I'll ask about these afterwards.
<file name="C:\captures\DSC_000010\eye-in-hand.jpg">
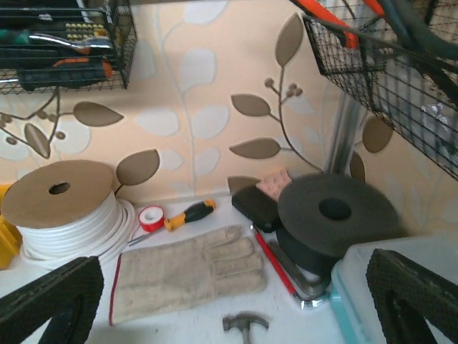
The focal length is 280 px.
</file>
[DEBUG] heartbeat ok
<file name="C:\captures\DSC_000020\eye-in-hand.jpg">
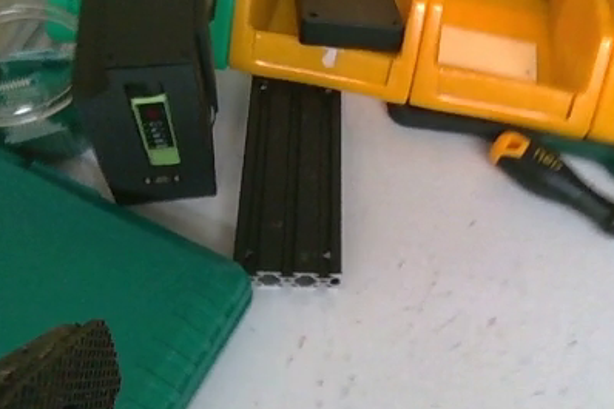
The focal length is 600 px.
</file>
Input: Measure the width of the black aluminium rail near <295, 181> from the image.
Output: Best guess: 58 mm.
